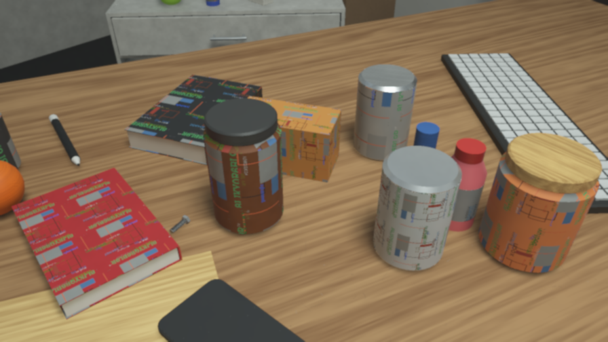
For the marker near (65, 140) and the book near (95, 239), which is farther from the camera? marker
Depth to the jar near (539, 201), please. Give it in inches. Roughly is fine. 17
Along the viewing direction, how far away is the point at (187, 83), in inches? Roughly is fine. 30
Of the two, the point at (400, 97) and the point at (313, 301), which is closest to the camera? point at (313, 301)
distance from camera to the bottle near (469, 182), in inches? Roughly is fine. 20
